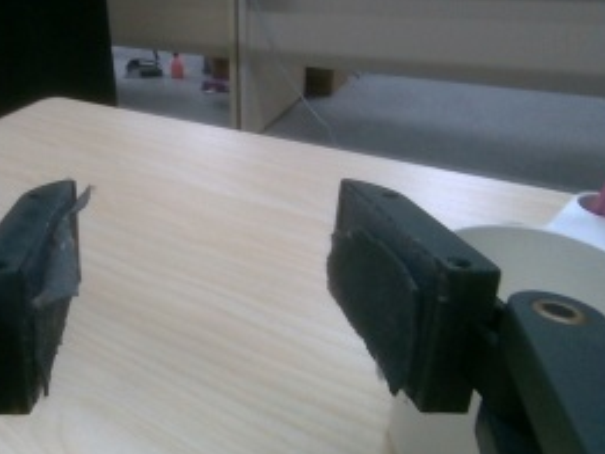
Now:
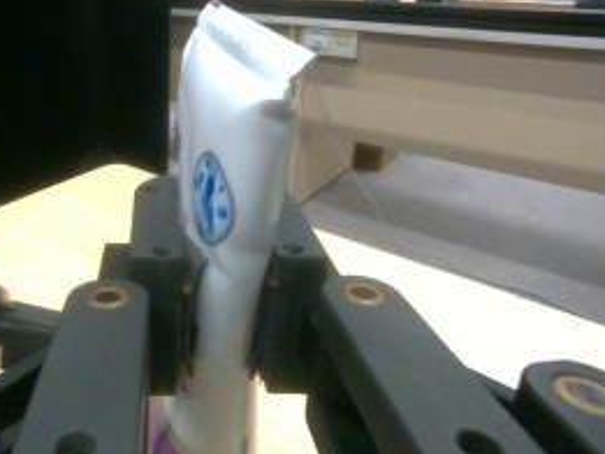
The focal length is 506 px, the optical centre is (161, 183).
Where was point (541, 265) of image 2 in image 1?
[484, 167]
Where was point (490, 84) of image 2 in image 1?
out of view
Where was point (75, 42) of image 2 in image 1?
out of view
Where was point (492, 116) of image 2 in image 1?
[430, 26]
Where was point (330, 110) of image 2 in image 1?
[275, 37]
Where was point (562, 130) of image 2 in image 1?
[495, 32]
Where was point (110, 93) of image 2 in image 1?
[50, 41]
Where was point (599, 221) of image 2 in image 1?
[536, 121]
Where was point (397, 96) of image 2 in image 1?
[338, 15]
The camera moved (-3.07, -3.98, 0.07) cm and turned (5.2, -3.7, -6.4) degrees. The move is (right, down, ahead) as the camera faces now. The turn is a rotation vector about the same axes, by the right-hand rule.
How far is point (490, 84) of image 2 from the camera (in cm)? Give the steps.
In image 1: out of view, so can't triangulate
Depth ~ 133.7 cm
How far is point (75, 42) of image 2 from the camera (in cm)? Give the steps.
In image 1: out of view, so can't triangulate
Depth ~ 150.6 cm
